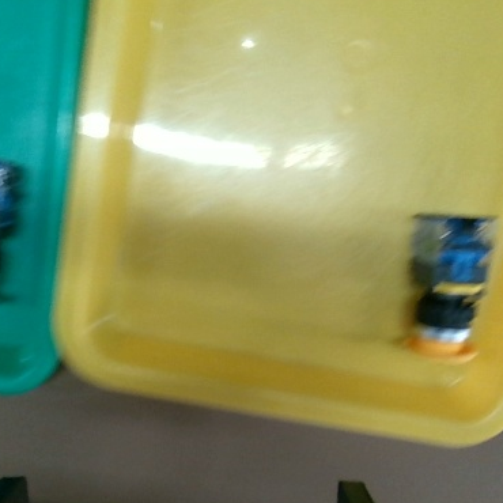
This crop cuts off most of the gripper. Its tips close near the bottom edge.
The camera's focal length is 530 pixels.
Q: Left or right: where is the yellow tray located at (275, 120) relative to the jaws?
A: It's right for the yellow tray located at (275, 120).
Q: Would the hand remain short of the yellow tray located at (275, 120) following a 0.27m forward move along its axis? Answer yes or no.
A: no
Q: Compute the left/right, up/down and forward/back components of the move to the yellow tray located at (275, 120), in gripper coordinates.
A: It's 0.040m right, 0.143m up and 0.136m forward in the gripper's frame.
